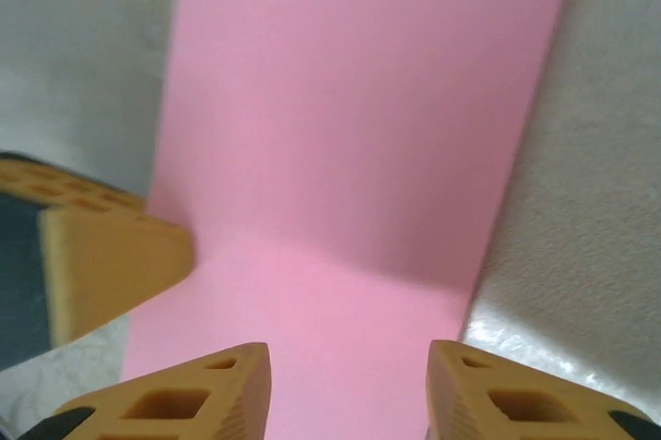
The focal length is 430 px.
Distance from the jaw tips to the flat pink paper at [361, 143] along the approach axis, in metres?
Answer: 0.044
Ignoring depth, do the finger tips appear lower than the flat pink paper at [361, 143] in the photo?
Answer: Yep
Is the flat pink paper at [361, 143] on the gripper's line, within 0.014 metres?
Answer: Nope
